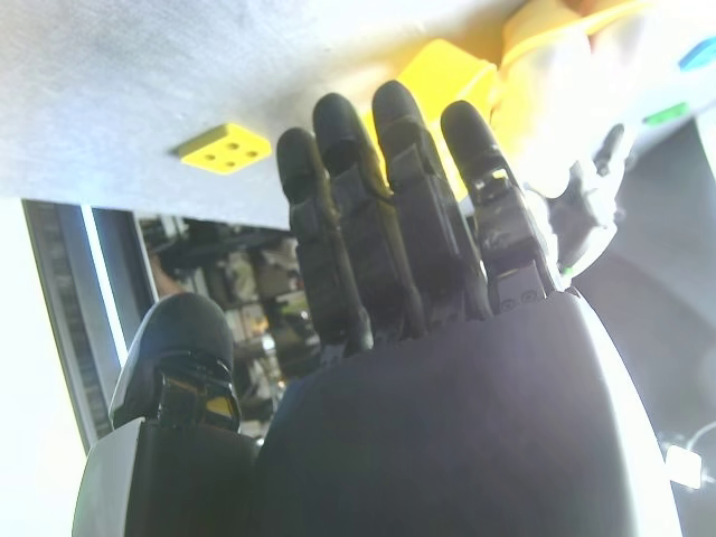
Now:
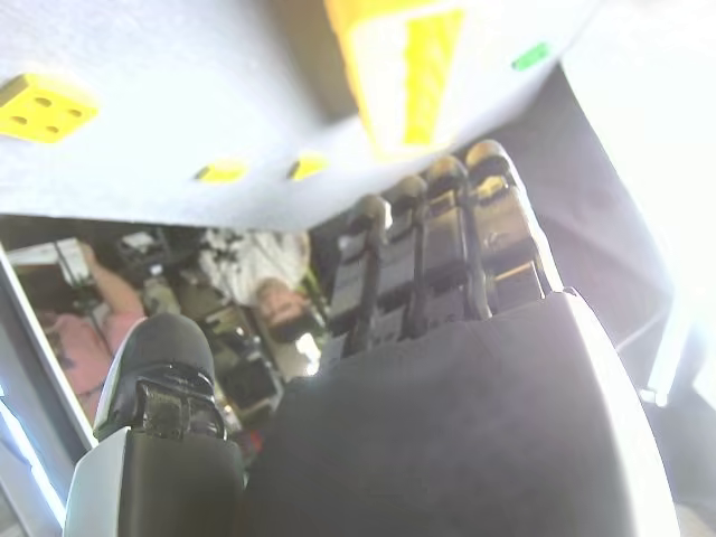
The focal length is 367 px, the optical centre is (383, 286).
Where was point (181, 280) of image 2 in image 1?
[261, 258]
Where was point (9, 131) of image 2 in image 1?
[199, 164]
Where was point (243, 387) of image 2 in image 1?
[297, 367]
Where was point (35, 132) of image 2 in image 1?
[217, 166]
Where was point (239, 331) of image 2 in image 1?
[304, 315]
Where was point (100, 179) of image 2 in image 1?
[246, 196]
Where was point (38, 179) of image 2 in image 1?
[201, 193]
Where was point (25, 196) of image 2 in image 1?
[186, 204]
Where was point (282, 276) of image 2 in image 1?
hidden
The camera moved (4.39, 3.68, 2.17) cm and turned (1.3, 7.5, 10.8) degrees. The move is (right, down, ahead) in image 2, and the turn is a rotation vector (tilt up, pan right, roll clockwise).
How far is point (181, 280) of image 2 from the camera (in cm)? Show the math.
In image 1: (261, 258)
Lens distortion: small
Corrected for the turn = (261, 258) rotated by (-1.3, -7.5, -10.8) degrees = (203, 294)
Disparity in x = 203 − 181 = 22 px
Pixels from centre = 203 − 383 = -180 px
Depth = (focal length × move right − pixels from centre × move ahead) ÷ disparity = (367 × 4.39 − (-180) × 2.17) ÷ 22 = (1611.13 − (-390.6)) ÷ 22 = 2001.73 ÷ 22 = 91.0 cm
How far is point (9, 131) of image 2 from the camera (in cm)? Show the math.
In image 1: (199, 164)
Lens distortion: too large to triangulate
Estimated depth ≈ 18.4 cm
